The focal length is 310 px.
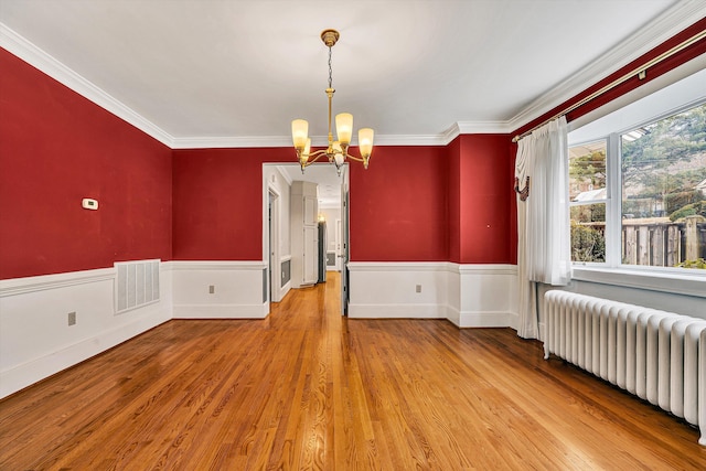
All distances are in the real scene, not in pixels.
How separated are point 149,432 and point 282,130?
366 centimetres

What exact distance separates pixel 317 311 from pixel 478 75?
4.03 m

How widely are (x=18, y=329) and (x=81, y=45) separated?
2.28 meters

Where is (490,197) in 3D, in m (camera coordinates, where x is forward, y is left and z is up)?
(4.16, -1.84, 0.50)

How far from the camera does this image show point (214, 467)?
160 centimetres

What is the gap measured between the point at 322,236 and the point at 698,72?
781 cm

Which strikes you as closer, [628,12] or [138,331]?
[628,12]

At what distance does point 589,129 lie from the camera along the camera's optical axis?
309 cm

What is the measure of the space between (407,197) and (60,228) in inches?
156

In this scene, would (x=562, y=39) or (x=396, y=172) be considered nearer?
(x=562, y=39)

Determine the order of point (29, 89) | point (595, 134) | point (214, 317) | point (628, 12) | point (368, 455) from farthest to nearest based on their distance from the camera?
point (214, 317) → point (595, 134) → point (29, 89) → point (628, 12) → point (368, 455)

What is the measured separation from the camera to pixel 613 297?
108 inches

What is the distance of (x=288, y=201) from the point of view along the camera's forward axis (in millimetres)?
7676

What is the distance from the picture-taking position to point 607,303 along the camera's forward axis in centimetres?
243

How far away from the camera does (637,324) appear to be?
213cm

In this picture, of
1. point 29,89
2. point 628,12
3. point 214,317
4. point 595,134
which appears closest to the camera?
point 628,12

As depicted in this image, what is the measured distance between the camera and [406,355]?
3170 millimetres

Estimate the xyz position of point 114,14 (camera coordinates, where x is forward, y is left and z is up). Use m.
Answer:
(2.11, 1.62, 1.50)

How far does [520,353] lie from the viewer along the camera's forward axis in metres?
3.22

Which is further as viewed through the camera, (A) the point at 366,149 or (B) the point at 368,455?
(A) the point at 366,149

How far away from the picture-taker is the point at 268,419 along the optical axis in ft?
6.67

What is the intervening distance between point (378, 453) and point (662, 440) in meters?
1.65

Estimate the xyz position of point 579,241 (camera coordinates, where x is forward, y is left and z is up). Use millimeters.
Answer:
(3354, -2452, -60)
